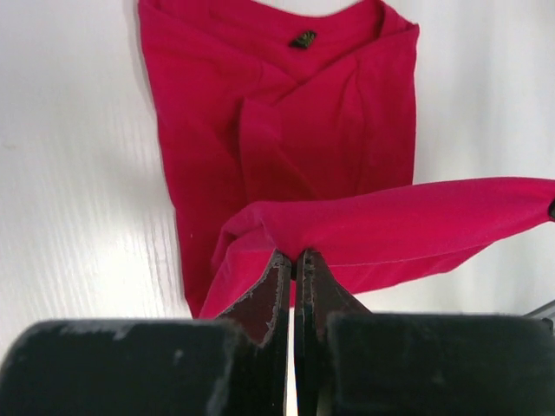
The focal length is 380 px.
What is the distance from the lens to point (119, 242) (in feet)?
0.868

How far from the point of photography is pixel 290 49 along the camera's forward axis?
11.53 inches

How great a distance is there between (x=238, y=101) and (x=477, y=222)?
0.598ft

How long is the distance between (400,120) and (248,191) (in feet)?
0.556

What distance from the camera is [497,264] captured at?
1.528 feet

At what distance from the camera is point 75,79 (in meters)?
0.238

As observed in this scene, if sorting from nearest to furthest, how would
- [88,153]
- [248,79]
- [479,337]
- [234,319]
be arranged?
[479,337] < [234,319] < [88,153] < [248,79]

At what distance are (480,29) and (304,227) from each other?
37.2 cm

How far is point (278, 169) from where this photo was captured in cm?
29.8

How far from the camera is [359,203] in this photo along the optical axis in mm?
170

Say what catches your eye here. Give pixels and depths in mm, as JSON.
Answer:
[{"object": "red shirt", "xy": [285, 104], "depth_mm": 296}]

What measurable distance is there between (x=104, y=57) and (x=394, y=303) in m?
0.339

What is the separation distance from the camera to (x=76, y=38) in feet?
0.772

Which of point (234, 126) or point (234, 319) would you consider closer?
point (234, 319)

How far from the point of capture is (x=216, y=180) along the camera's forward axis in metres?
0.281

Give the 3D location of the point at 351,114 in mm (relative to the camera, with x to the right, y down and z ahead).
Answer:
(66, -82, 326)

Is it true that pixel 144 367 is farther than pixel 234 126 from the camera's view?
No

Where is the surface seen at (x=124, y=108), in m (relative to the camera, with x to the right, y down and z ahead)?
(-0.100, -0.065, 0.253)
